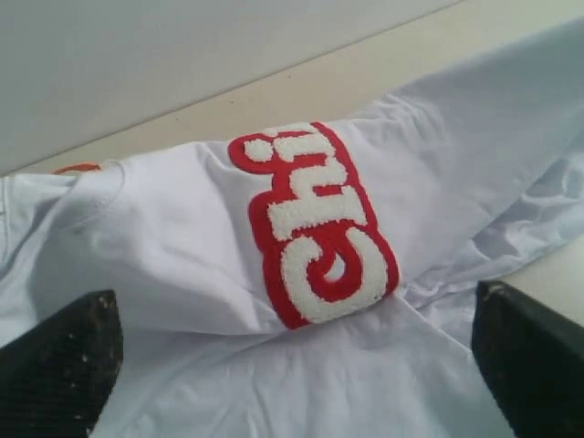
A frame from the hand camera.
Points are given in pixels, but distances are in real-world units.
Estimate the distance that separates point [468, 263] and point [418, 350]. Round it. Approx. 8 cm.
Estimate the distance that separates point [97, 76] and point [116, 16]. Round it. Approx. 4 cm.
Estimate the distance that separates point [130, 406] and point [65, 120]. Round it. Approx. 18 cm.
